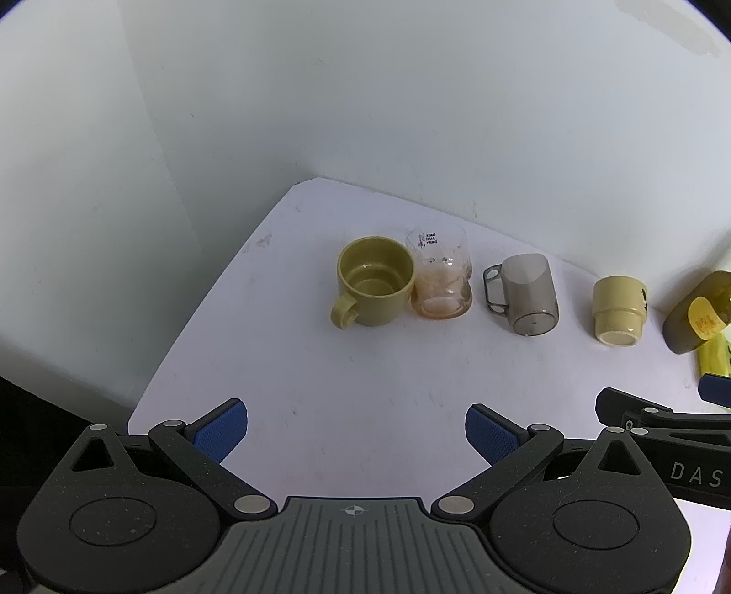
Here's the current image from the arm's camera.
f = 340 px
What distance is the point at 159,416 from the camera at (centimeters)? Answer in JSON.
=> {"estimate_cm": 36}
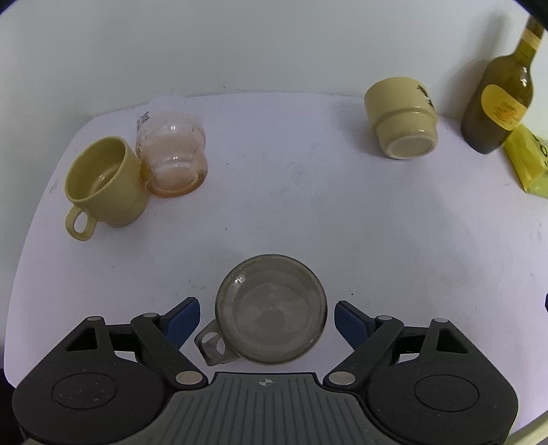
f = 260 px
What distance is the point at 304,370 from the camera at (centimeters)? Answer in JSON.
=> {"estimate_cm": 20}
